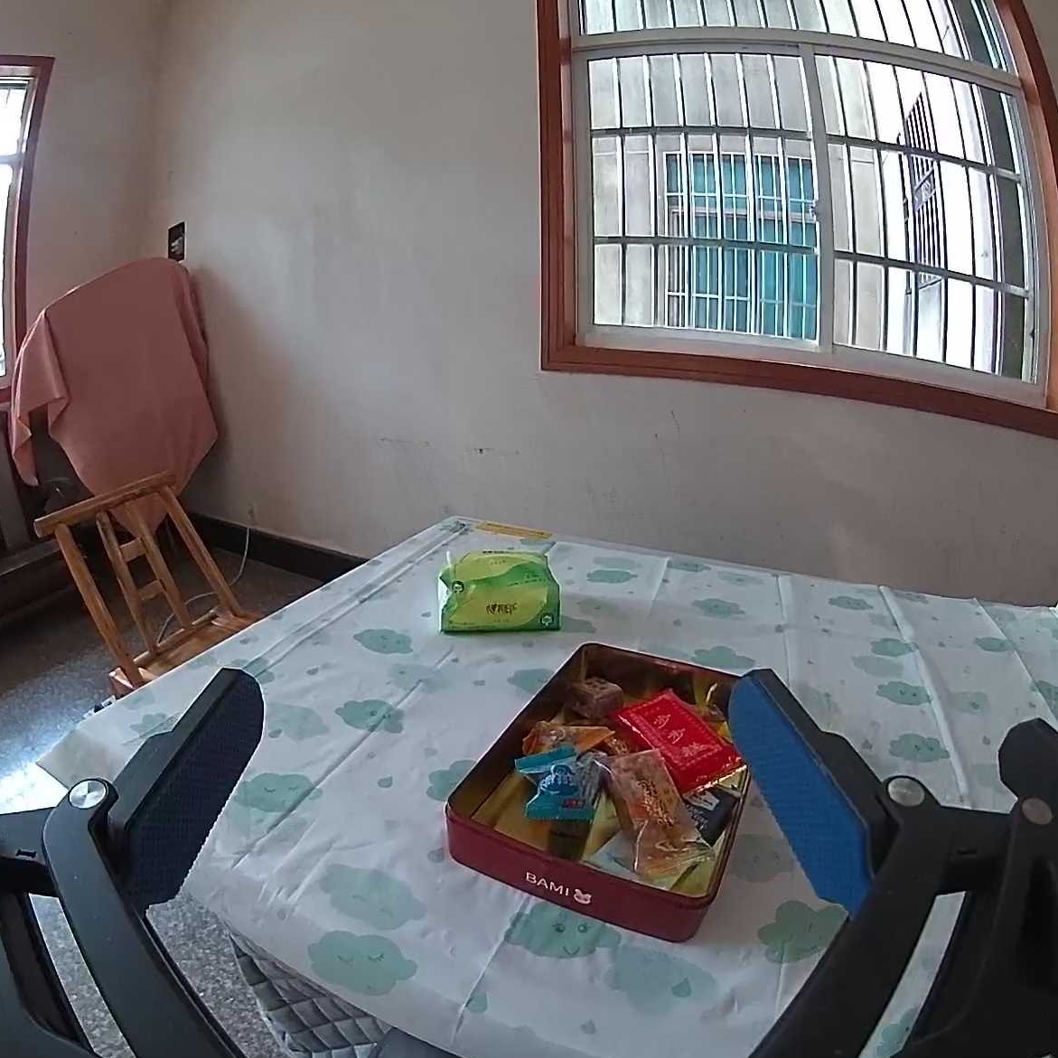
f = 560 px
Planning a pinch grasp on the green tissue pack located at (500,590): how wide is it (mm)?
It's about 132 millimeters across.
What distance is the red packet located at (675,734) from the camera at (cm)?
Roughly 39.3 centimeters from the viewpoint.
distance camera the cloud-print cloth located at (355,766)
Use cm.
40.5 centimeters from the camera.
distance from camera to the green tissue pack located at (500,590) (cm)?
Approximately 61.0 centimeters.
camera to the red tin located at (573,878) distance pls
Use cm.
It's about 26.7 centimeters away.
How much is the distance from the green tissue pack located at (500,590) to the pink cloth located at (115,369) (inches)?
About 78.2 inches, straight-line.
